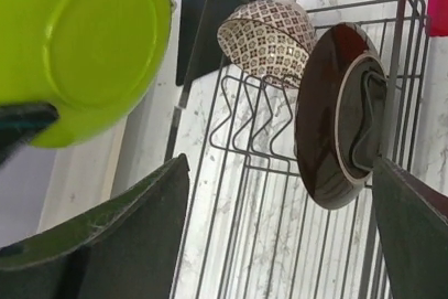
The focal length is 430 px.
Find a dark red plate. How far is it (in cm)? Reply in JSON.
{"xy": [342, 86], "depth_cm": 32.3}
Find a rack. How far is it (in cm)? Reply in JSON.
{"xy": [281, 279], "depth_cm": 47.1}
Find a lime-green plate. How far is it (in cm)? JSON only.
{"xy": [68, 17], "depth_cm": 23.3}
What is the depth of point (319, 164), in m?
0.32
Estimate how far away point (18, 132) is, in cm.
23.3
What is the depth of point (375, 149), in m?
0.37
